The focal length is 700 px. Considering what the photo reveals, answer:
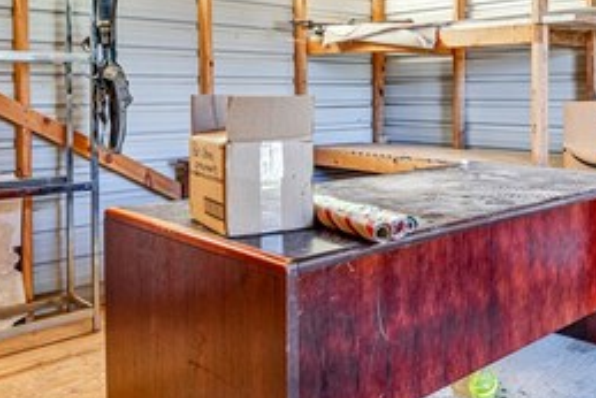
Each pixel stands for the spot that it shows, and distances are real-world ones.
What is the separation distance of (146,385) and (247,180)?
29.2 inches

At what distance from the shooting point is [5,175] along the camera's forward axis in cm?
365

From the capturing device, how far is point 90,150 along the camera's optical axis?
3510mm

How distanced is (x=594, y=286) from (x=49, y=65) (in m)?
2.87

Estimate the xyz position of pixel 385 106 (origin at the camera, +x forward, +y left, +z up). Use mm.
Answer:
(5145, -668, 699)

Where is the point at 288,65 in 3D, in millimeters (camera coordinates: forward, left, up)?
(4649, 50, 908)

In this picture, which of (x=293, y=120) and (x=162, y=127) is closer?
(x=293, y=120)

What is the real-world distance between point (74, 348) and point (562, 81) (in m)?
2.97

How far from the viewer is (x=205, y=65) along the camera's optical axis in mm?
4197

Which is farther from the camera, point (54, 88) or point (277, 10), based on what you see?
point (277, 10)

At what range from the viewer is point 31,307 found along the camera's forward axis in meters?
3.71

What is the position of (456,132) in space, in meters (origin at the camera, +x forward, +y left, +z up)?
(4.58, -1.08, 0.45)

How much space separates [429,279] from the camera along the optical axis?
1.91m

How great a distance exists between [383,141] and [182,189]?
1.67 metres

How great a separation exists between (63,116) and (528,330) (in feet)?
8.82

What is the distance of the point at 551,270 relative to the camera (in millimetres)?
2318

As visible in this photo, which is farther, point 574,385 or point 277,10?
point 277,10

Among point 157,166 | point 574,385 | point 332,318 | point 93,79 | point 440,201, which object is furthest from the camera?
point 157,166

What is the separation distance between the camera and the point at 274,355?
157 cm

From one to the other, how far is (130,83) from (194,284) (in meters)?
2.44

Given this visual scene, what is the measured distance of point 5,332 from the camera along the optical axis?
3.31 m

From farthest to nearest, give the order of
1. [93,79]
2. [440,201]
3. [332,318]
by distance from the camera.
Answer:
1. [93,79]
2. [440,201]
3. [332,318]

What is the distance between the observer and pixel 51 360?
3.23m
